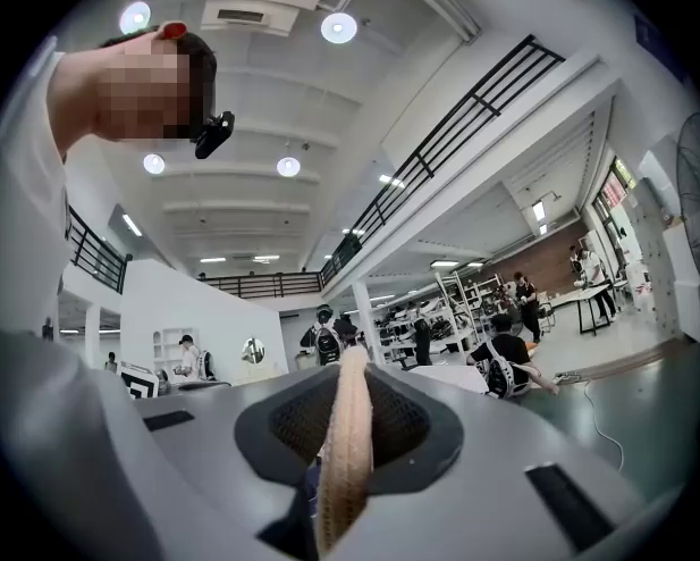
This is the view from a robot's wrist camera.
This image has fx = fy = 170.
Input: Please tell me the depth of pixel (370,262) as seen from the camera. Use m. No need to be exact.
Output: In camera coordinates, pixel (370,262) has a depth of 3.5 m.
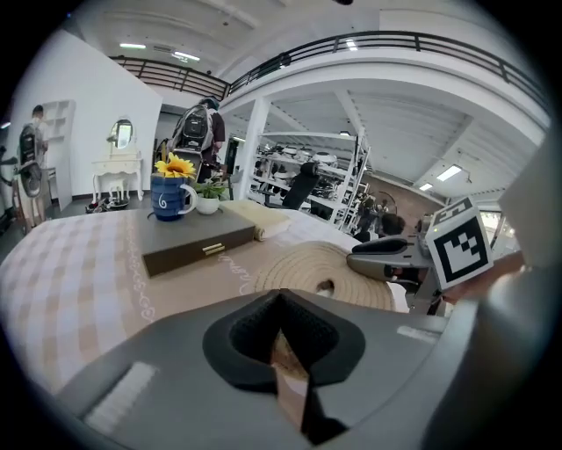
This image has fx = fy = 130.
Input: Please tell me the depth of pixel (303,166) as seen from the camera. Use m. No need to be exact.
Output: In camera coordinates, pixel (303,166) has a depth of 1.5 m.
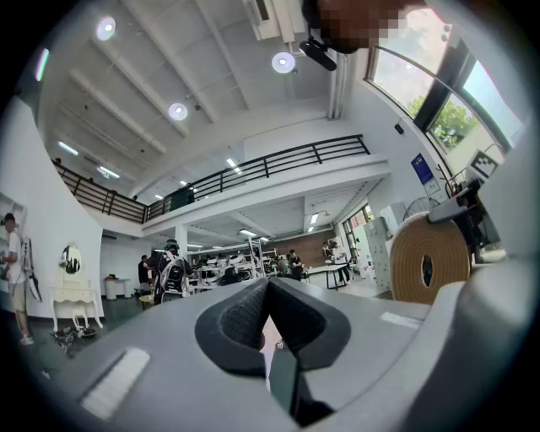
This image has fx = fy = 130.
Input: Please tell me the depth of pixel (241,232) as seen from the camera. Use m. No need to be exact.
Output: In camera coordinates, pixel (241,232) has a depth of 4.5 m.
